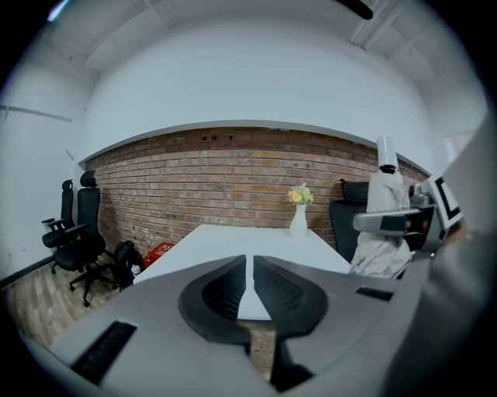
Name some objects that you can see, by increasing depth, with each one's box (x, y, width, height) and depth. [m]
- yellow flower bouquet: [288, 183, 25, 22]; 0.588 m
- black office chair: [329, 179, 40, 84]; 0.618 m
- white vase: [290, 205, 18, 32]; 0.647 m

